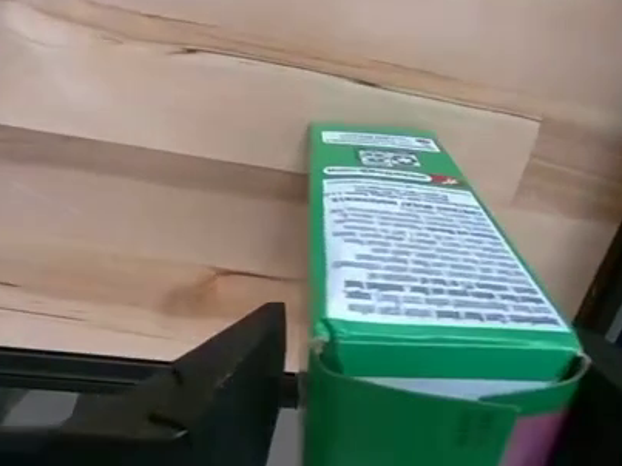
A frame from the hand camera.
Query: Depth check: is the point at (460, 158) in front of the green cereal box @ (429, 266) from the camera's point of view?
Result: no
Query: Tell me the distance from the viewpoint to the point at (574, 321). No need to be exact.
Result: about 219 millimetres
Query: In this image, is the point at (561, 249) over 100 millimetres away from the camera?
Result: yes
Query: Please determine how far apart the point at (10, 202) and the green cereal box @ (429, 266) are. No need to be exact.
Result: about 161 millimetres
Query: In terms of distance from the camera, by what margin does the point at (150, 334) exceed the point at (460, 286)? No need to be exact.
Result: about 133 millimetres
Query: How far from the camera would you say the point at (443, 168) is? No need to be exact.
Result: about 136 millimetres
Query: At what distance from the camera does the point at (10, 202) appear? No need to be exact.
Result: about 184 millimetres
